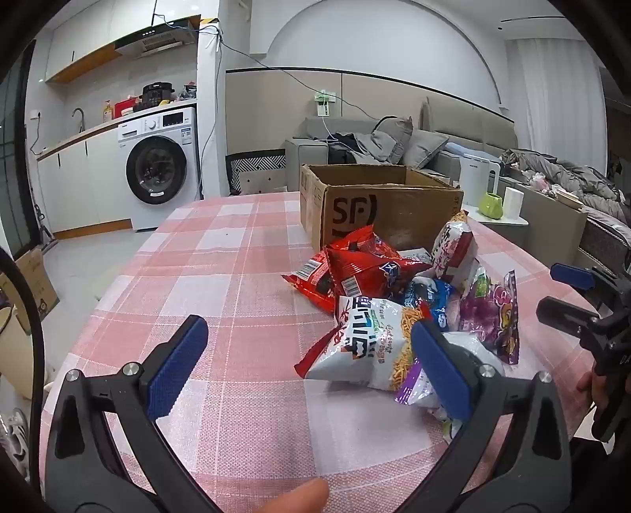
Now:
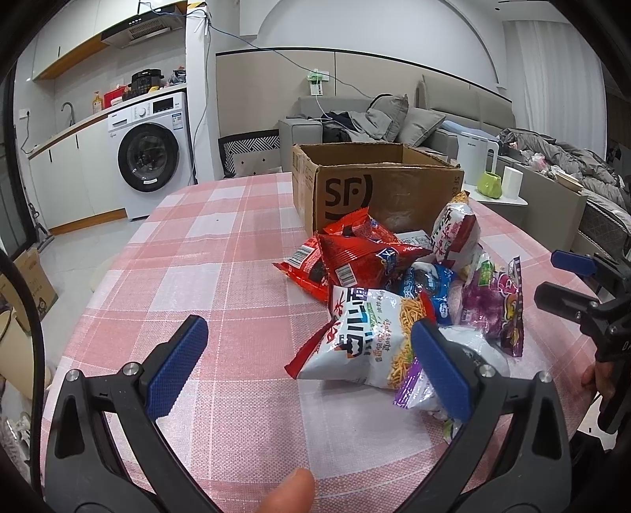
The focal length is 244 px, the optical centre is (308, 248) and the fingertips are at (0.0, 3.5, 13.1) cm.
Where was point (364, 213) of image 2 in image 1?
[369, 230]
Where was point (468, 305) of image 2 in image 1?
[465, 315]
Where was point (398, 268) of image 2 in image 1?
[399, 281]
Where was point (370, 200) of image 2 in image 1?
[375, 218]
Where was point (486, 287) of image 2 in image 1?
[482, 298]
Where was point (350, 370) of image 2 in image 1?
[355, 371]
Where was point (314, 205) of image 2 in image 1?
[322, 222]
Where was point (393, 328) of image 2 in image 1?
[394, 333]
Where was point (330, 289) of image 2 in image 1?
[336, 300]
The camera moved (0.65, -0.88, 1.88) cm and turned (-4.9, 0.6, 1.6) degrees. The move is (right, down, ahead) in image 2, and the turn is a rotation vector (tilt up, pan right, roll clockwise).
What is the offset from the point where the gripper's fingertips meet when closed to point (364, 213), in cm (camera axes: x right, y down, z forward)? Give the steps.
Same point in image 1: (369, 230)
Lens distortion: small
Without the rotation = (369, 230) rotated by (4.9, -0.6, -1.6) degrees = (366, 207)
Shift in y = 207 - 213 = -6 px, too small to triangulate
Depth by eye ≈ 28.2 cm
Right of the camera ≈ 6.7 cm
Down from the camera ≈ -4.1 cm
From the fingertips = (right, down, depth) - fingertips = (6.7, -4.1, 28.2) - (0.0, 3.5, 13.1) = (6.7, -7.6, 15.1) cm
Between the fingers? no
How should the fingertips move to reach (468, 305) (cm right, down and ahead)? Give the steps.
Same point in image 1: (465, 315)
Lens distortion: too large to triangulate
Depth by eye ≈ 20.2 cm
Right of the camera ≈ 16.0 cm
Down from the camera ≈ 5.7 cm
From the fingertips = (right, down, depth) - fingertips = (16.0, 5.7, 20.2) - (0.0, 3.5, 13.1) = (16.0, 2.2, 7.1) cm
Between the fingers? no
